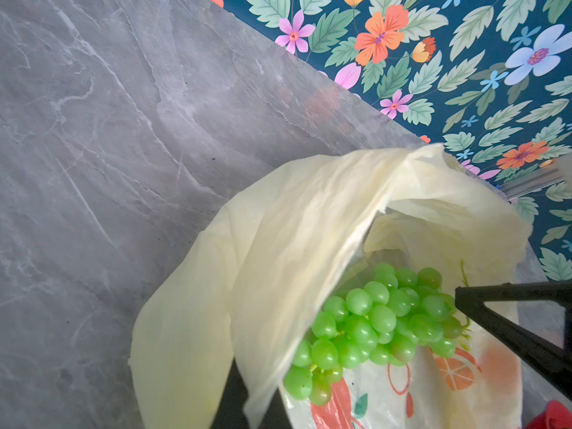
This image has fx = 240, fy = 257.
3D distance between the surface at (169, 58) and the surface at (413, 35) (inches): 15.0
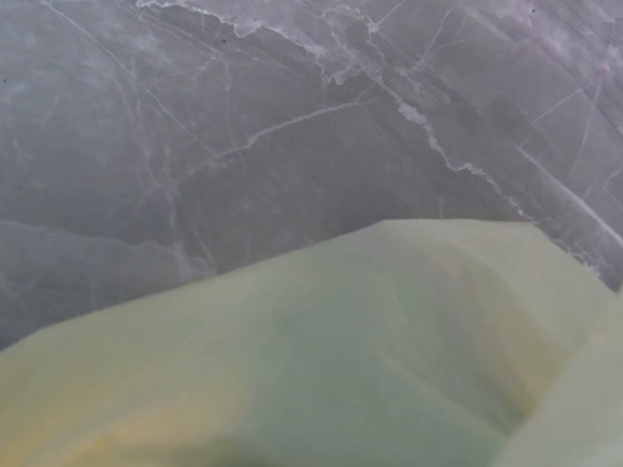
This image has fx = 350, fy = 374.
3D distance between the surface at (195, 36) and the surface at (474, 459) (inches): 5.5
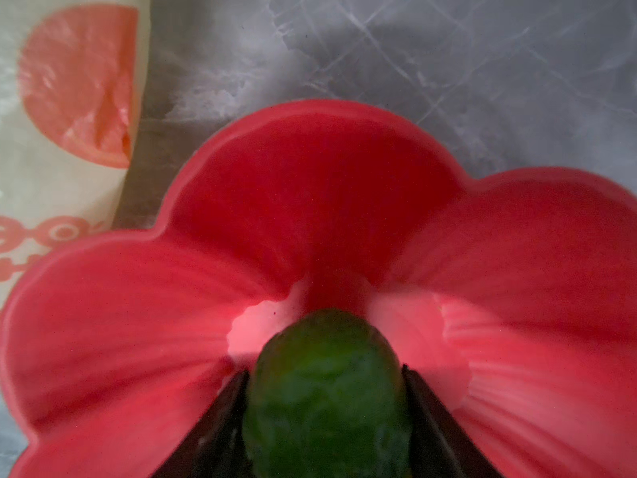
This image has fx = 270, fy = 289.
3D distance between the surface at (160, 321) and the surface at (112, 396) (inches): 1.3
